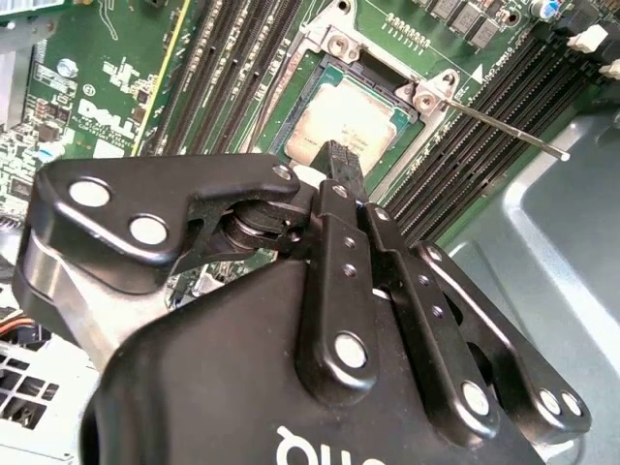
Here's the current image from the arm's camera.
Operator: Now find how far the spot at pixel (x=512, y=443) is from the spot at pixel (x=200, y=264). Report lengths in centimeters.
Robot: In the real scene, the spot at pixel (x=200, y=264) and the spot at pixel (x=512, y=443) are separated by 8.4 cm, point to point.
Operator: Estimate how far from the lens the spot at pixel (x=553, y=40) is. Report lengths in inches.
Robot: The spot at pixel (x=553, y=40) is at a depth of 5.9 in.
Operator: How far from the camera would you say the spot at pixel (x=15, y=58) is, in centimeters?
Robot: The distance between the lens and the spot at pixel (x=15, y=58) is 16.0 cm.
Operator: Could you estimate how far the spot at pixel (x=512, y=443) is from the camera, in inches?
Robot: From the lens, the spot at pixel (x=512, y=443) is about 3.0 in away.
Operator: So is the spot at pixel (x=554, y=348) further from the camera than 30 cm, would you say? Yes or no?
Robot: No.
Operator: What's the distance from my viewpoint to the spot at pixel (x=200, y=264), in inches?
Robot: From the viewpoint of this photo, the spot at pixel (x=200, y=264) is 4.2 in away.
